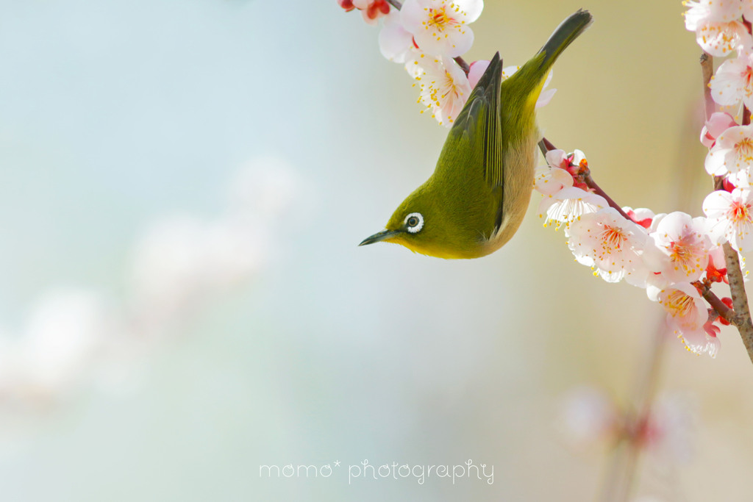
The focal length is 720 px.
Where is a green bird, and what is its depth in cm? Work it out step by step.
Pixel: (483, 163)
Endpoints: (427, 253), (581, 9)
Span in pixels = sqrt((581 - 427)**2 + (253 - 9)**2) = 289 px
Actual span ~ 9.3 cm
Depth = focal length * actual span / span in pixels = 720 * 9.3 / 289 = 23.2 cm
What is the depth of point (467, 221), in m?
0.231
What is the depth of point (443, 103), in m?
0.228
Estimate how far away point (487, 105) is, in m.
0.215
